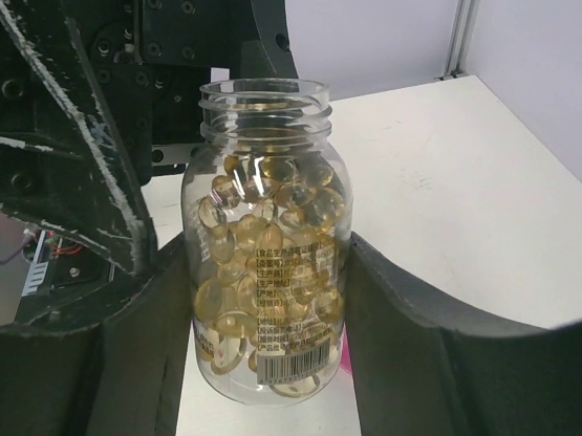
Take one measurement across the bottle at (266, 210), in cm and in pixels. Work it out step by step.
Real size ≈ 9.0 cm
Edge pixels: (266, 79), (266, 406)
Size in the image = 406 - 79 = 327 px
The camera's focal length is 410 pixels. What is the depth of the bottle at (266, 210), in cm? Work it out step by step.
Distance from the camera = focal length × real size / size in the image = 410 × 9.0 / 327 = 11.3 cm
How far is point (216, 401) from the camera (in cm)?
46.9
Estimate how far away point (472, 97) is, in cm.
79.7
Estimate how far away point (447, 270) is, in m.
0.55
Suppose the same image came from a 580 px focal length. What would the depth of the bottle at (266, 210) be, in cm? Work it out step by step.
Distance from the camera = focal length × real size / size in the image = 580 × 9.0 / 327 = 16.0 cm
